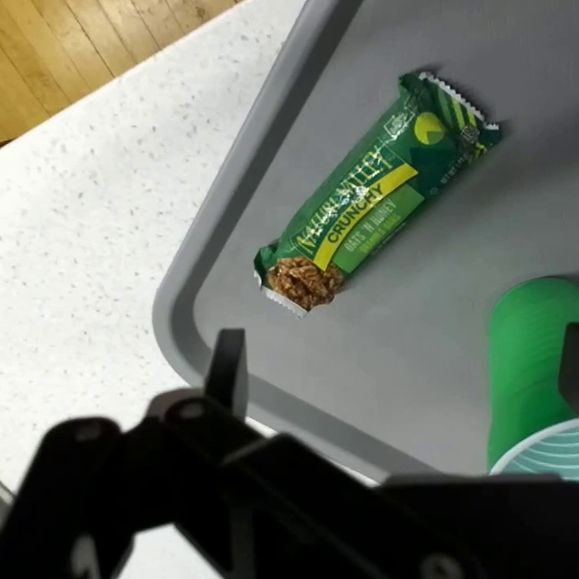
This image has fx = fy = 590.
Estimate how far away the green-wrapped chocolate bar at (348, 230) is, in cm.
27.8
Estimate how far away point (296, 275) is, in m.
0.298
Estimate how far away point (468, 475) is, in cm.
40.8
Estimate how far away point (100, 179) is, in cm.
31.9
